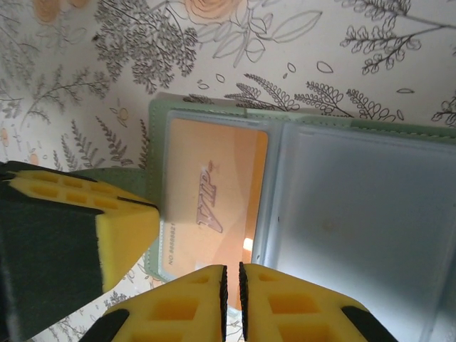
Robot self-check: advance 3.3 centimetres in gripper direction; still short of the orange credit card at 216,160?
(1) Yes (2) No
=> 1
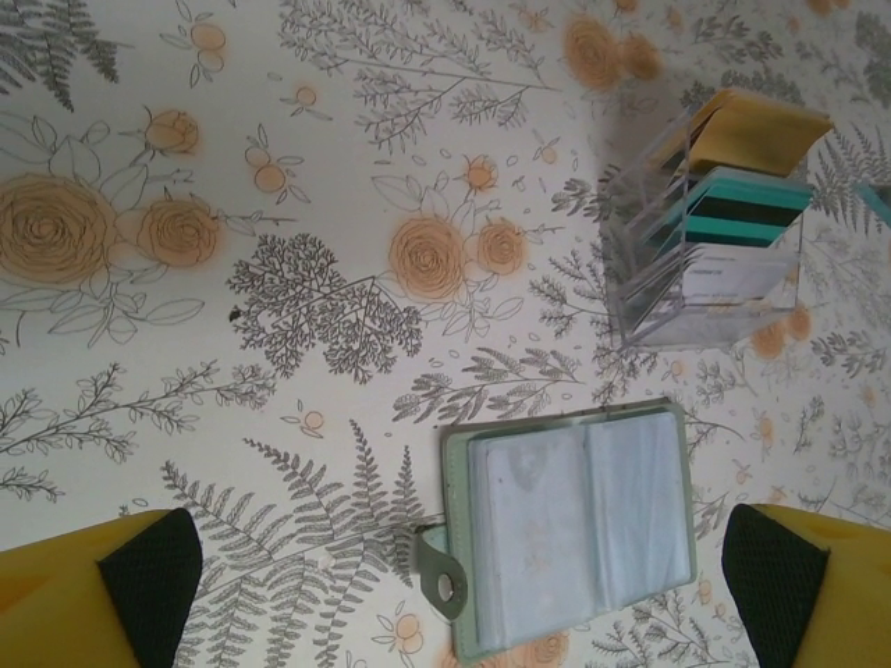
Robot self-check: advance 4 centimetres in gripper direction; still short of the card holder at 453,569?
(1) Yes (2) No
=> 1
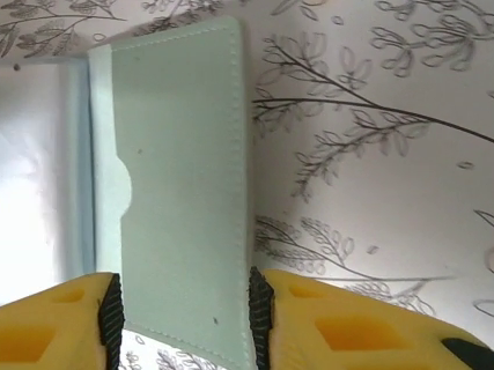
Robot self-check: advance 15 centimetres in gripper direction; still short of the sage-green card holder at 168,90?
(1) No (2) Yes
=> 1
